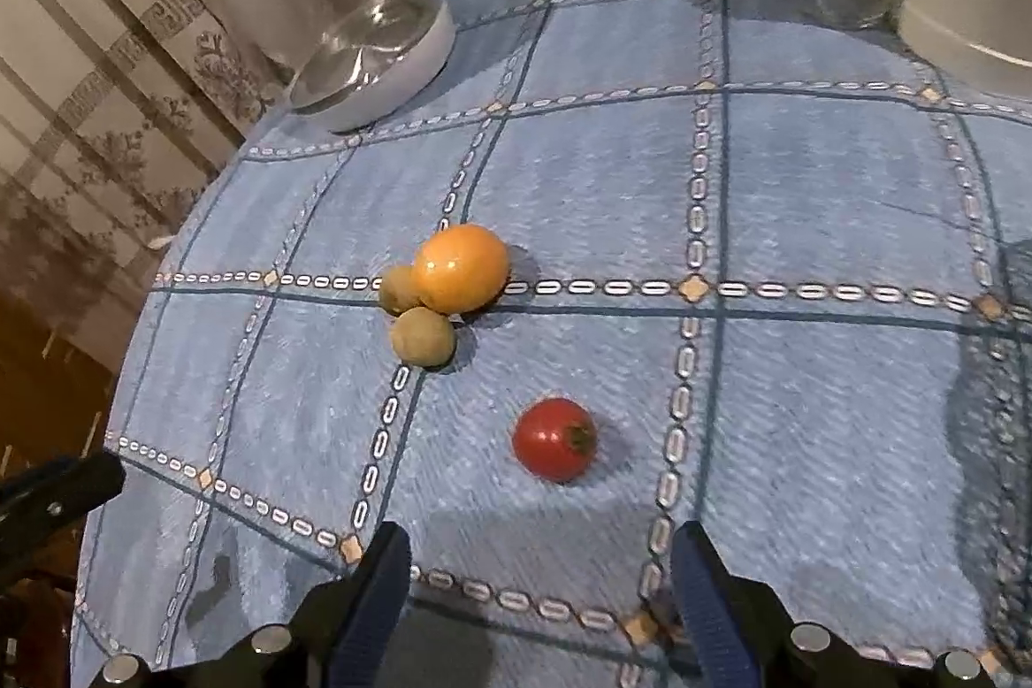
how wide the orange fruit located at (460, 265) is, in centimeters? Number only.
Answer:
4.1
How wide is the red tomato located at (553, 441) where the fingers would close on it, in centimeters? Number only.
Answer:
2.9
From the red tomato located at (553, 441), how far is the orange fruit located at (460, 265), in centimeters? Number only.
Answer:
8.7
